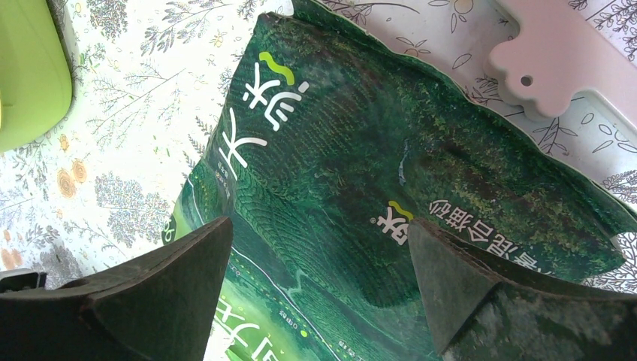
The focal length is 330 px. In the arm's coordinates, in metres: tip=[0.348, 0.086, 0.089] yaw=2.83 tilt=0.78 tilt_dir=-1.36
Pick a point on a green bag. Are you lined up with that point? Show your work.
Green bag: at (354, 147)
Going straight down, the gripper lands at: (327, 219)
Gap right in the image ≈ 0.008 m
Gap up in the image ≈ 0.033 m
Image right, in the arm's axes = (cos(yaw), sin(yaw)) = (cos(2.83), sin(2.83)) = (-0.952, 0.307)
Image up, in the arm's axes = (-sin(yaw), cos(yaw)) = (-0.307, -0.952)
Move = gap right × image right + gap up × image up = 0.008 × (-0.952, 0.307) + 0.033 × (-0.307, -0.952) = (-0.018, -0.029) m
Target = tip + move = (0.348, 0.086) + (-0.018, -0.029) = (0.330, 0.057) m
Length of the move = √((-0.018)² + (-0.029)²) = 0.034 m
Lined up (within 0.02 m)? 0.034 ≥ 0.02, so no
